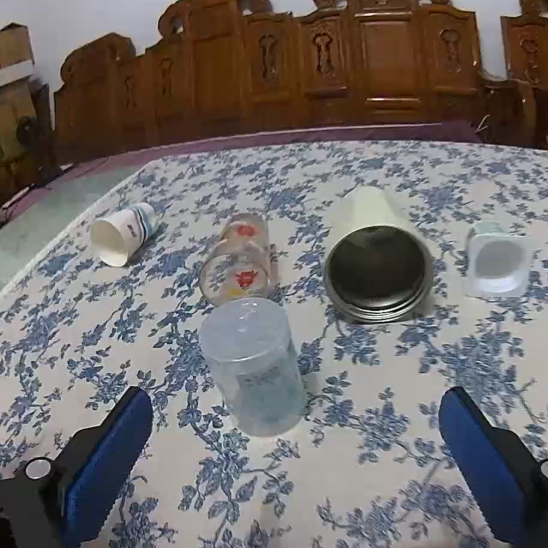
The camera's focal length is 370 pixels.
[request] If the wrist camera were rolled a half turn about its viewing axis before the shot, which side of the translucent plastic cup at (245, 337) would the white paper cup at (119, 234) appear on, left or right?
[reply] right
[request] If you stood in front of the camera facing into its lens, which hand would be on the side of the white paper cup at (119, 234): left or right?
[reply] right
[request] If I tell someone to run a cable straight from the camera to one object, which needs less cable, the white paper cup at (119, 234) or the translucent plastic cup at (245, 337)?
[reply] the translucent plastic cup
